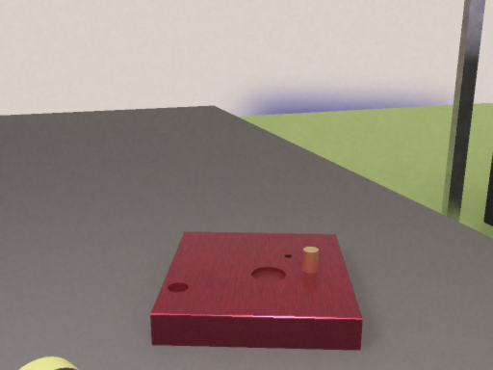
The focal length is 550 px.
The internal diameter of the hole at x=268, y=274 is 2.9 cm.
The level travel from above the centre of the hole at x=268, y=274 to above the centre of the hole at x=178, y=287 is 7.7 cm.
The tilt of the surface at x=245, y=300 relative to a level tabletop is 0°.
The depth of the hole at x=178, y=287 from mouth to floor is 0.4 cm.
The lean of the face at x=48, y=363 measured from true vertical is 77°.
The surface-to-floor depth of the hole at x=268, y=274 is 0.4 cm.
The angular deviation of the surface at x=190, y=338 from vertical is 0°.
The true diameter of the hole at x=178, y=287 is 1.7 cm.
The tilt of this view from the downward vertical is 74°.
